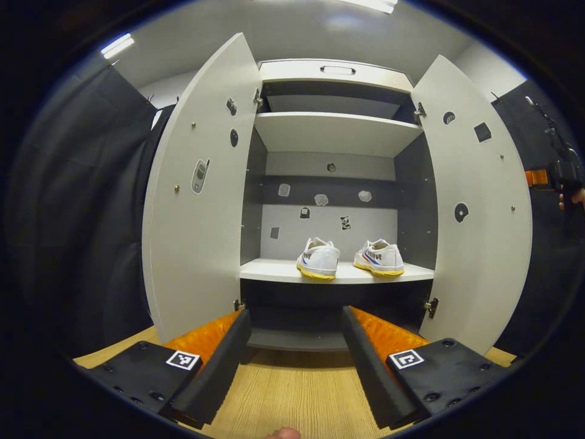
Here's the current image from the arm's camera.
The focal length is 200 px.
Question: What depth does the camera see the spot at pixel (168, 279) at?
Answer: The camera sees the spot at pixel (168, 279) at a depth of 6.8 inches.

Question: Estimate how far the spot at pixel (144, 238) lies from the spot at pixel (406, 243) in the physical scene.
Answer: Measured point to point, the spot at pixel (406, 243) and the spot at pixel (144, 238) are 26.5 inches apart.

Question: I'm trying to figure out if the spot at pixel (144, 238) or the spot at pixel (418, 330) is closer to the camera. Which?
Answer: When the spot at pixel (144, 238) and the spot at pixel (418, 330) are compared by distance to the camera, the closer is the spot at pixel (144, 238).

